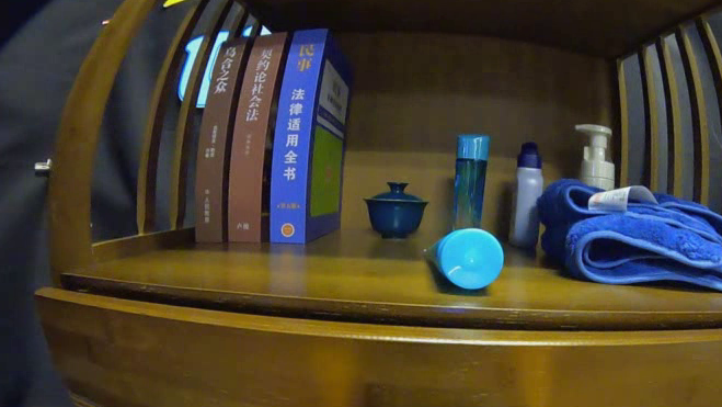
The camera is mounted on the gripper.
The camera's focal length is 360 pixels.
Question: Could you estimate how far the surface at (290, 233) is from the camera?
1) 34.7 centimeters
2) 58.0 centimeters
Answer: 1)

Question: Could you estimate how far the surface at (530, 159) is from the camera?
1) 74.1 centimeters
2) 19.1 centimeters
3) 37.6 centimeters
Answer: 3)

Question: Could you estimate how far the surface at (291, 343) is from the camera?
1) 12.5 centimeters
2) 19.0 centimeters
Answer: 1)

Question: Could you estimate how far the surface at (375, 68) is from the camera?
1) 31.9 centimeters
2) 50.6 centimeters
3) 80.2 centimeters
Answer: 2)

